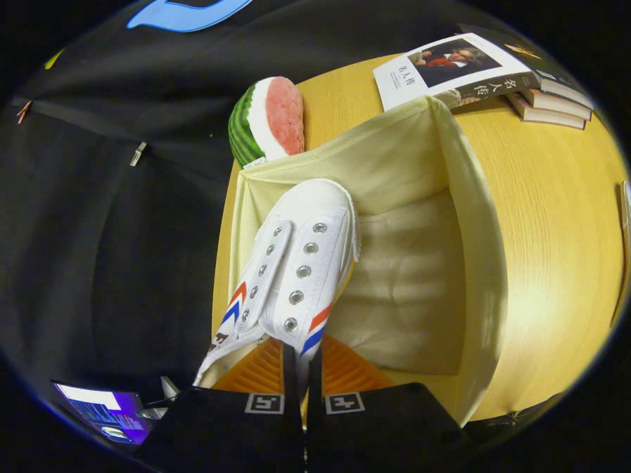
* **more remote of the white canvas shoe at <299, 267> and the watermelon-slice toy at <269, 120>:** watermelon-slice toy
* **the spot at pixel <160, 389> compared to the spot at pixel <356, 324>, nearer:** spot at pixel <356, 324>
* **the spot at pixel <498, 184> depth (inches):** 8.6
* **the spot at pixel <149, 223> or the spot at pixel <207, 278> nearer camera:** spot at pixel <149, 223>
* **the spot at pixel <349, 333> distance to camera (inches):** 11.3
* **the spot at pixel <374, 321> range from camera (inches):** 10.8
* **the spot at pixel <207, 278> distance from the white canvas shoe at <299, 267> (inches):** 33.4
